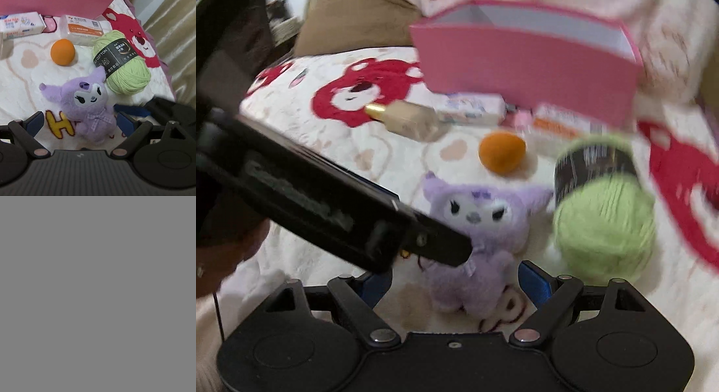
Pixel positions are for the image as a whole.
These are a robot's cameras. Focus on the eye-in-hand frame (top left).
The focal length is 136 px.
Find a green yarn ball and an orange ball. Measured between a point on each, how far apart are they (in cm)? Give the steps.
Green yarn ball: pixel (124, 66), depth ≈ 20.3 cm
Orange ball: pixel (63, 51), depth ≈ 19.5 cm
Offset across the image ≈ 9.7 cm
Depth offset = 20.3 − 19.5 = 0.8 cm
Total distance = √(offset across the image² + depth offset²) = √(9.7² + 0.8²) = 9.7 cm
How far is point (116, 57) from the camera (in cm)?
20.7
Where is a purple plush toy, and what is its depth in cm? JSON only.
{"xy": [89, 109], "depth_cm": 16.6}
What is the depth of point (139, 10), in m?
0.866
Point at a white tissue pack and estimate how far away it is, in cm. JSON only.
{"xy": [20, 24], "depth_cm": 19.0}
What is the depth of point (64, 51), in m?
0.195
